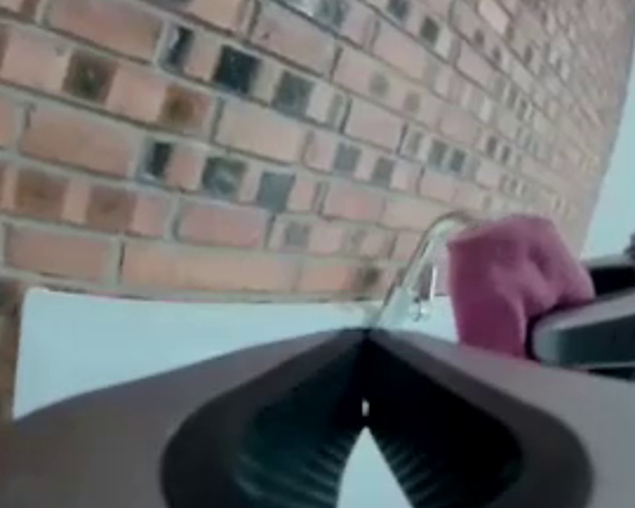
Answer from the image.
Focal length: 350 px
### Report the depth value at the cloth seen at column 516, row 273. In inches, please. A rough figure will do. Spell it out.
six inches

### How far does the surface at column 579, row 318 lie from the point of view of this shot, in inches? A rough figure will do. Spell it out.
six inches

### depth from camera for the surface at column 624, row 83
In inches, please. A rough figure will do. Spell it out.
forty-five inches

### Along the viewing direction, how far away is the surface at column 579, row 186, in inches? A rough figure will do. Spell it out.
forty-four inches

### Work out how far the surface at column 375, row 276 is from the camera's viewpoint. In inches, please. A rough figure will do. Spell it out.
twenty-five inches

